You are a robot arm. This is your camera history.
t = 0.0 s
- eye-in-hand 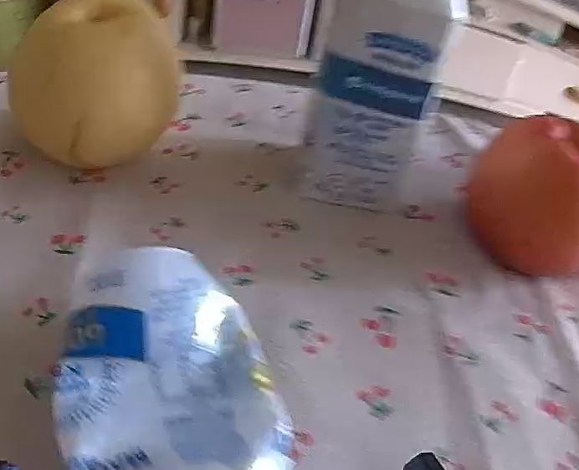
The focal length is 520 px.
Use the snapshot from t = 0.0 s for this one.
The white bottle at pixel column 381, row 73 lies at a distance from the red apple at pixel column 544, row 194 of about 0.082 metres.
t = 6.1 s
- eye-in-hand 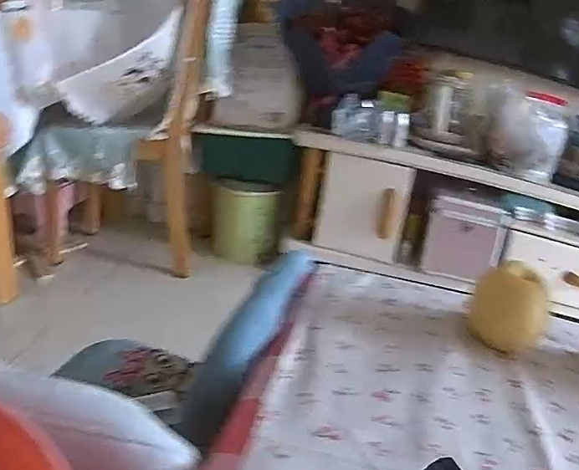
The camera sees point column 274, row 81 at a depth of 1.521 metres.
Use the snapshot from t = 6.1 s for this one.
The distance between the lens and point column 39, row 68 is 1.034 metres.
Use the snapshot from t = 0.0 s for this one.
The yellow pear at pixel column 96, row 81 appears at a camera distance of 0.185 metres.
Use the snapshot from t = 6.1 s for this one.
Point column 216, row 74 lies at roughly 1.375 metres from the camera.
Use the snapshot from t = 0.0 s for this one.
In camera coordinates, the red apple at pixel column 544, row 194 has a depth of 0.196 metres.
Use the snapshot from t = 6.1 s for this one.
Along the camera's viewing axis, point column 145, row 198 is 1.860 metres out.
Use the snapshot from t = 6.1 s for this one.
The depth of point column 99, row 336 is 1.143 metres.
